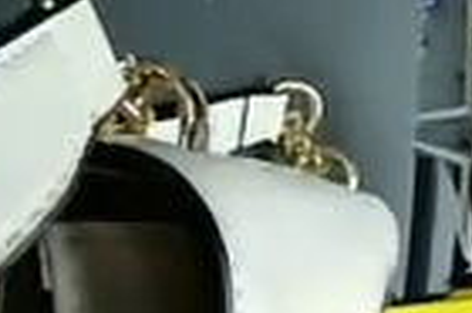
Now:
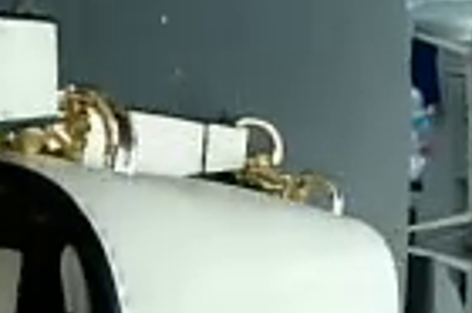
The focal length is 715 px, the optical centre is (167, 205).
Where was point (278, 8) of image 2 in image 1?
out of view
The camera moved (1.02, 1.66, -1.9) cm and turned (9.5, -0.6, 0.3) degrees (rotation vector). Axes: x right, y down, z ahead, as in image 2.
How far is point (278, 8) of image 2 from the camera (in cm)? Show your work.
Same point in image 1: out of view, so can't triangulate
Depth ≈ 31.5 cm
